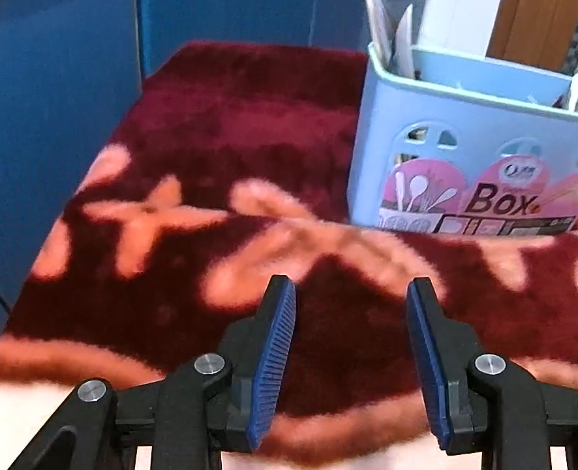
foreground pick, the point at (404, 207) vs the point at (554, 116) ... point at (554, 116)
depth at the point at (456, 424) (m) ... 0.065
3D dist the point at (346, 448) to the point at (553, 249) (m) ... 0.205
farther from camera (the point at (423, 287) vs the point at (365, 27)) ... point at (365, 27)
